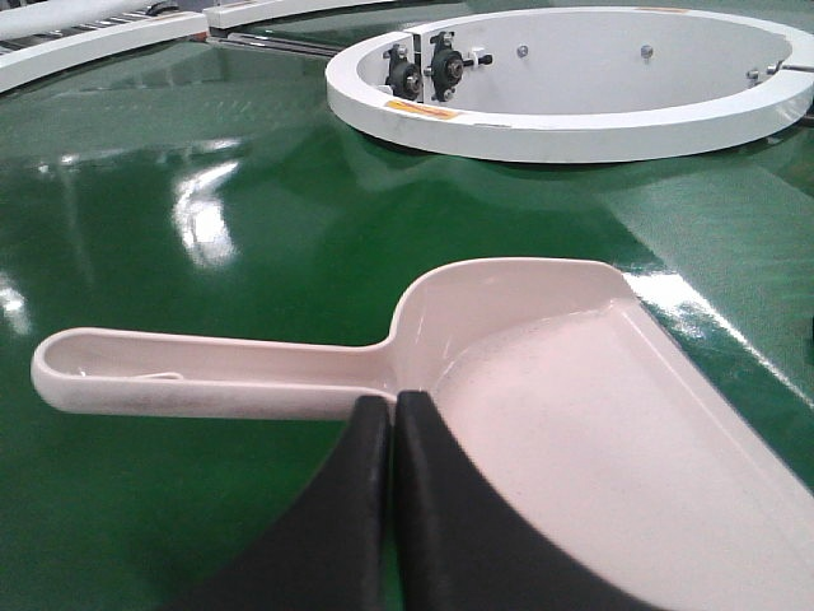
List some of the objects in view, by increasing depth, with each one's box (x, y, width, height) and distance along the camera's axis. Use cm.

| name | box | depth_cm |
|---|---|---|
| pale pink plastic tray | [32, 258, 782, 353] | 32.0 |
| black metal fitting | [385, 45, 37, 56] | 92.0 |
| black metal fitting | [430, 32, 36, 70] | 100.0 |

